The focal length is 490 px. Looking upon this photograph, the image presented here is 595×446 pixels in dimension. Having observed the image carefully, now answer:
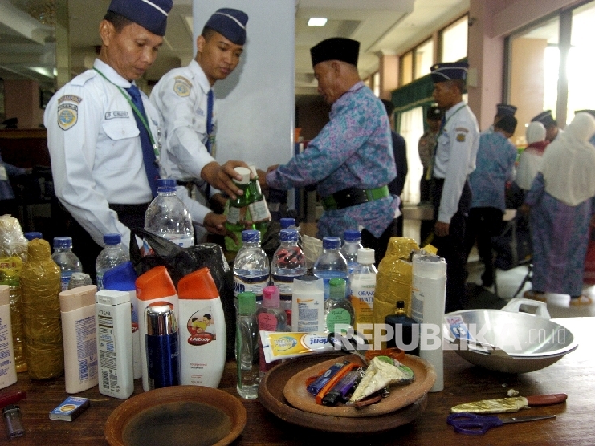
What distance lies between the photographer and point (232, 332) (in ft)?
3.68

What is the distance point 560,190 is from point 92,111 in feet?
12.5

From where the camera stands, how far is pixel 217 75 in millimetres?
2412

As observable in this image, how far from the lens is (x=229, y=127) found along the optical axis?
3.07 metres

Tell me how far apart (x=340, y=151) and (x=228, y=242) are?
64 centimetres

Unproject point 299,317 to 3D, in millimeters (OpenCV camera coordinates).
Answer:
(3, 196, 1019)

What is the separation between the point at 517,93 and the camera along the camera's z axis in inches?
265

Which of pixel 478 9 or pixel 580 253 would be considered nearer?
pixel 580 253

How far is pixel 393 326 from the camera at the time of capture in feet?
3.16

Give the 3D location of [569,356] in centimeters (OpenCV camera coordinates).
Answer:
(64, 32, 117)

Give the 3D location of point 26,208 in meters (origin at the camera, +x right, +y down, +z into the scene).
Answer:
(-2.88, -0.15, 5.16)

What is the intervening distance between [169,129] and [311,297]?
56.8 inches

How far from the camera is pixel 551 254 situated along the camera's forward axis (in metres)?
4.23

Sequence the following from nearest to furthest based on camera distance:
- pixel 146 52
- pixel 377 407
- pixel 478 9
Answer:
pixel 377 407, pixel 146 52, pixel 478 9

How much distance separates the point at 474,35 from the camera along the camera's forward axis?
22.9 ft

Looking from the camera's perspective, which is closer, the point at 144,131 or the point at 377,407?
the point at 377,407

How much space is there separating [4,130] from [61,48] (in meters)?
1.87

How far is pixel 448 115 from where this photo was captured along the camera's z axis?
3751 mm

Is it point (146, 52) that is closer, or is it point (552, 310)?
point (146, 52)

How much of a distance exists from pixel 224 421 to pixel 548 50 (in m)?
7.00

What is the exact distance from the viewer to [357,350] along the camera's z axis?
3.15ft

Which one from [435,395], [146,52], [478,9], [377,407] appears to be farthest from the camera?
[478,9]

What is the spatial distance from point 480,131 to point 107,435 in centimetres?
678
